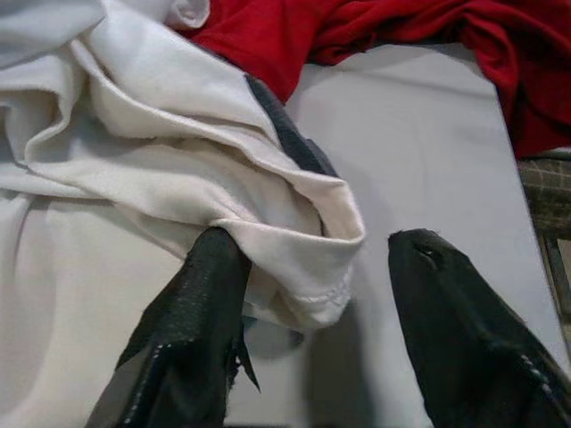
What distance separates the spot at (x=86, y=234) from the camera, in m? 0.120 meters.
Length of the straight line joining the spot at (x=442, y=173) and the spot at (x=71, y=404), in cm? 16.9 centimeters.
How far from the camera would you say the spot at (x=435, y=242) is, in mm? 84 millimeters.
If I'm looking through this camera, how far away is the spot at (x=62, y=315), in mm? 106 millimeters.
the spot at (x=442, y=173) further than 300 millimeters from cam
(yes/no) No.
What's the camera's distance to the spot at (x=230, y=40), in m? 0.194 meters.
